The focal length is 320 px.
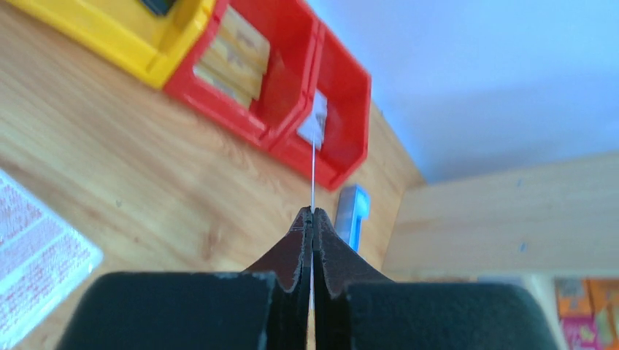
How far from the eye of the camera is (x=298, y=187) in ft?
1.366

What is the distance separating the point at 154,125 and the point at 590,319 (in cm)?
67.0

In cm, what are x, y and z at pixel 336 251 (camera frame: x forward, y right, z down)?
(9.4, 0.6, 2.2)

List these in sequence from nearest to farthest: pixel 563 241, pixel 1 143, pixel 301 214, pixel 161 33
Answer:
pixel 301 214
pixel 1 143
pixel 161 33
pixel 563 241

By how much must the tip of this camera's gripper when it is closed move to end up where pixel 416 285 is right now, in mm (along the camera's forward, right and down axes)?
(-117, 12, -6)

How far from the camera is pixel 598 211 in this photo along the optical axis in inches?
15.73

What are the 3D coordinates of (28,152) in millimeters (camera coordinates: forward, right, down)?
(216, -199, -18)

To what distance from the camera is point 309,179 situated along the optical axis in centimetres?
43.3

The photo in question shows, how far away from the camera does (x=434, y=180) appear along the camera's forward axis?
0.770m

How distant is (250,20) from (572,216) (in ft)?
1.604

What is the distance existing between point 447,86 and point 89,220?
1.895ft

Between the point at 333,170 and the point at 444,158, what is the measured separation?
40.6cm

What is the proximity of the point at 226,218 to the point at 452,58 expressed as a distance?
46.6cm

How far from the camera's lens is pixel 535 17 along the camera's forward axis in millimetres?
459

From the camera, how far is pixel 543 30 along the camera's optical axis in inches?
18.42

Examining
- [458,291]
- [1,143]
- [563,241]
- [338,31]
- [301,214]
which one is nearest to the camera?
[458,291]

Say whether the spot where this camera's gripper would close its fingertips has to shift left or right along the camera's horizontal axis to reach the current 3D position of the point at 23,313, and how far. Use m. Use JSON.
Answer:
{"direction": "left", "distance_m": 0.166}

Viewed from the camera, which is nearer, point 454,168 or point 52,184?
point 52,184

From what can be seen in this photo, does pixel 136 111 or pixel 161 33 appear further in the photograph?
pixel 161 33

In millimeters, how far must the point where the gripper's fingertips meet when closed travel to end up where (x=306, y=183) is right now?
281

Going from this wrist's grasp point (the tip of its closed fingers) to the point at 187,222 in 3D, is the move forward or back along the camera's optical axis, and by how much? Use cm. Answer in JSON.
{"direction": "forward", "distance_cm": 14.4}

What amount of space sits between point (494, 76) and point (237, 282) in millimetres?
629

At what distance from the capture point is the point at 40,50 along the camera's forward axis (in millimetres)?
233

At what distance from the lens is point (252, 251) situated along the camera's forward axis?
34.2 centimetres

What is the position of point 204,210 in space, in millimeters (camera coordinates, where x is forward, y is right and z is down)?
(308, -109, 32)

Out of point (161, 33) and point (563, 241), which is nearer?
point (161, 33)

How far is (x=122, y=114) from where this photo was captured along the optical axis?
0.878ft
